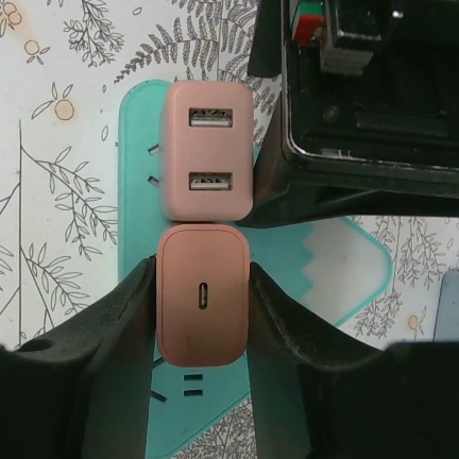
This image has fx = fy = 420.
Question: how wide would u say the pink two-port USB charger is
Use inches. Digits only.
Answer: 1.1

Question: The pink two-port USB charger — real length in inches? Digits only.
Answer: 1.6

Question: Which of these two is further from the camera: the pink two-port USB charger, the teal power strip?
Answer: teal power strip

